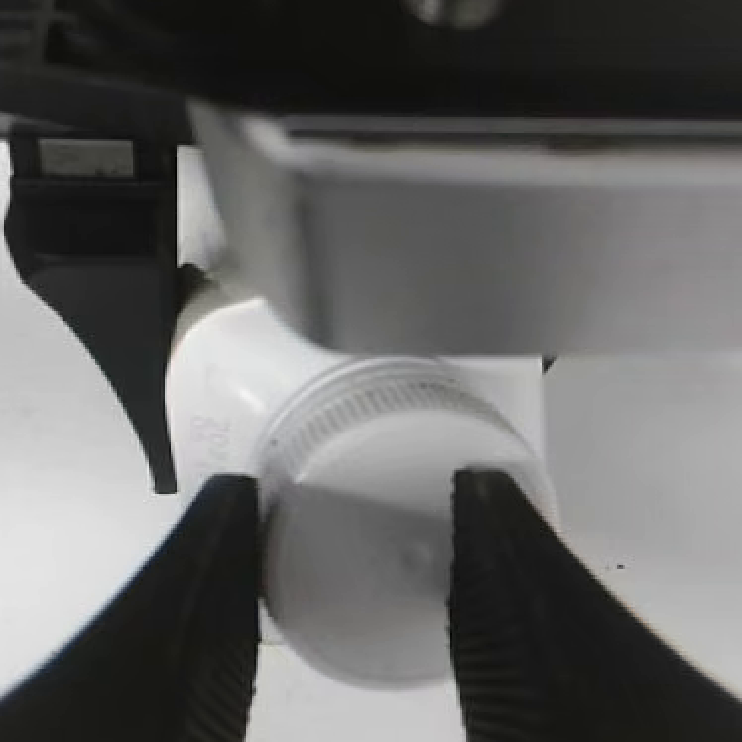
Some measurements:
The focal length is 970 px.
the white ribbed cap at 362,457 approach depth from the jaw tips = 1 centimeter
